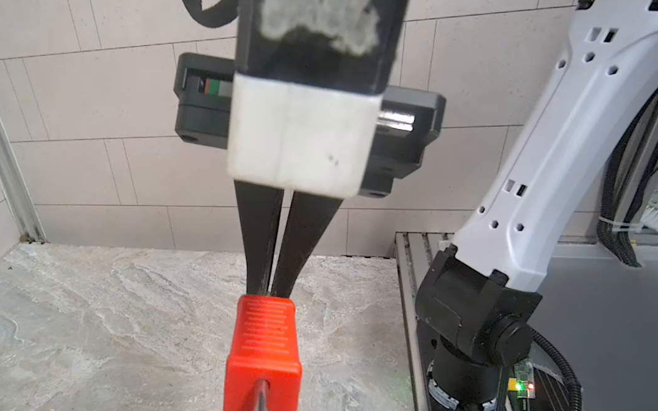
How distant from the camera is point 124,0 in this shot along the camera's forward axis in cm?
61.8

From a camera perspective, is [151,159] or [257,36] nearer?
[257,36]

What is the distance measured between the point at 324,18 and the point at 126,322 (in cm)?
57.0

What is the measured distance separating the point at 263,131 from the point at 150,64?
659mm

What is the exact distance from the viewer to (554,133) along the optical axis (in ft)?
1.19

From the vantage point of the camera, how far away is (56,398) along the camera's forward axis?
1.375 ft

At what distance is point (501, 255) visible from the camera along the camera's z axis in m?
0.37

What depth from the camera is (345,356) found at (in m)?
0.51

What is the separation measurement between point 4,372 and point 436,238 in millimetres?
672

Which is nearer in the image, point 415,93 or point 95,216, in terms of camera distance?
point 415,93

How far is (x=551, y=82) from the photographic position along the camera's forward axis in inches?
14.97

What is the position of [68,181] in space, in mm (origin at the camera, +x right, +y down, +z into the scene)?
(-509, -48, 741)

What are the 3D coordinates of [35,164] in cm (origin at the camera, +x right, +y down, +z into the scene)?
(-57.2, -8.0, 72.8)

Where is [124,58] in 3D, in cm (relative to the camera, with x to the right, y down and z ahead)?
(-33.2, -22.1, 65.1)

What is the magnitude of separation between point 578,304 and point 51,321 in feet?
2.35

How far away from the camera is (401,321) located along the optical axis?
563 mm

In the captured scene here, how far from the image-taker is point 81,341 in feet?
1.65

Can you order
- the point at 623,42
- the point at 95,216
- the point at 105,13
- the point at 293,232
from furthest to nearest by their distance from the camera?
the point at 95,216, the point at 105,13, the point at 623,42, the point at 293,232

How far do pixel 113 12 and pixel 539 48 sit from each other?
60.1 cm

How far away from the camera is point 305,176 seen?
92mm

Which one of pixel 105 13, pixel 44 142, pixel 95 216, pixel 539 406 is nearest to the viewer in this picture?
pixel 539 406

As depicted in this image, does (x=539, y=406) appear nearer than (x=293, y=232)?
No

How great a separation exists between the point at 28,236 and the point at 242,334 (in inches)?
34.78
